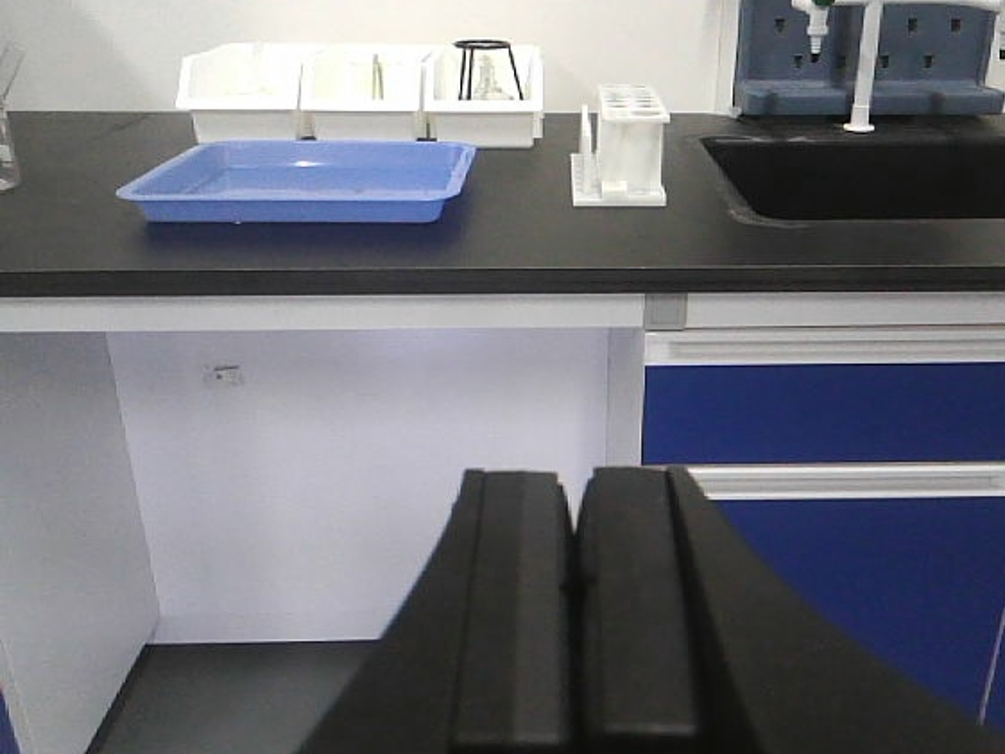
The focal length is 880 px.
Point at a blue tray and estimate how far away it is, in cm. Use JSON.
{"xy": [244, 179], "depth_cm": 104.7}
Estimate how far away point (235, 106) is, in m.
1.16
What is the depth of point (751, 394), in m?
0.82
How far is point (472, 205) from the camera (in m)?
0.93
